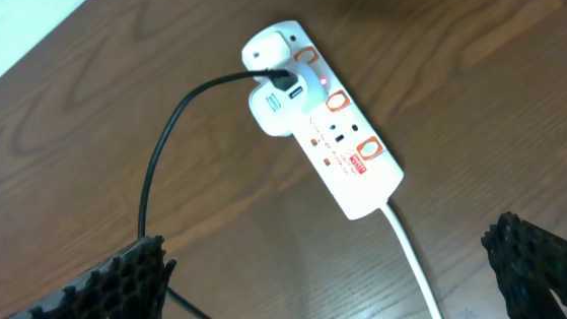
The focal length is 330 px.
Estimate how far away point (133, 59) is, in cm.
40.0
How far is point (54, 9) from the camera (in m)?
0.426
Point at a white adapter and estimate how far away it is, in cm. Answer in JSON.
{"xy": [307, 109], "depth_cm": 28.7}
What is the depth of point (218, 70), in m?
0.370
